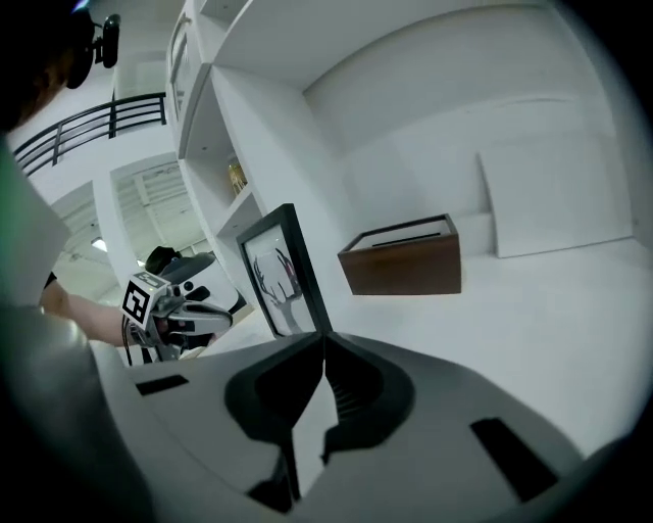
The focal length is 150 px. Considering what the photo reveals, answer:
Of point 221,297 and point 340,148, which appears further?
point 221,297

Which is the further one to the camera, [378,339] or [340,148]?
[340,148]

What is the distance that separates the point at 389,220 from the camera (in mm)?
348

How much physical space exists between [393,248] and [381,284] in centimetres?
7.4

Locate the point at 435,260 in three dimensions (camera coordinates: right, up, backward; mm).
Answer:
(153, -4, -192)

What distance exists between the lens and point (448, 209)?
261mm

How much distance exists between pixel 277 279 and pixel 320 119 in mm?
390

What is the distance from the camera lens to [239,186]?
1.164ft

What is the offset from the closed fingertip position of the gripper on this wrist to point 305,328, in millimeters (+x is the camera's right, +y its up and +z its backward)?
(-23, -45, -97)

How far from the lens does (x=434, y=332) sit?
0.159m

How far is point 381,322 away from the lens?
0.712ft

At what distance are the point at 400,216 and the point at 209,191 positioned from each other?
0.501m

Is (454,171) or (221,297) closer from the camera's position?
(454,171)

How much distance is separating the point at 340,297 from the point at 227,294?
88.0 centimetres

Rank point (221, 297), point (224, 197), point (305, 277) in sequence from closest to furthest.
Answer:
point (305, 277) < point (224, 197) < point (221, 297)

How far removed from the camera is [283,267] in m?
0.191

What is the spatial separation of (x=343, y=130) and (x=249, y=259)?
0.351 m

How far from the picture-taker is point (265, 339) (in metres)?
0.278

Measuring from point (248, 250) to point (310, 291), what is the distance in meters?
0.141

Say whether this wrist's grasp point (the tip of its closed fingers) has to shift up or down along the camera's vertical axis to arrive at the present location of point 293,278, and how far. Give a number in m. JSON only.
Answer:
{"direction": "up", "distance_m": 0.028}

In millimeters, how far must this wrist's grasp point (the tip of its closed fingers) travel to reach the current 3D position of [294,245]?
89

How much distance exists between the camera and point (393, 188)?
1.014 feet

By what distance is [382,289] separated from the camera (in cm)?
26.8

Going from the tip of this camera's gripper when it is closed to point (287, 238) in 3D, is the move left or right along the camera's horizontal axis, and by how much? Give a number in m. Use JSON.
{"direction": "left", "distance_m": 0.036}

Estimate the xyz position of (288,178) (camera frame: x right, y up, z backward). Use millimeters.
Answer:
(-60, 125, -222)

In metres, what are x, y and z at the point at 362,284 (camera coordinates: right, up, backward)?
(0.069, -0.050, -0.289)

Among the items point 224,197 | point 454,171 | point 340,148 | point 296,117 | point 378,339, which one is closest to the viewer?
point 378,339
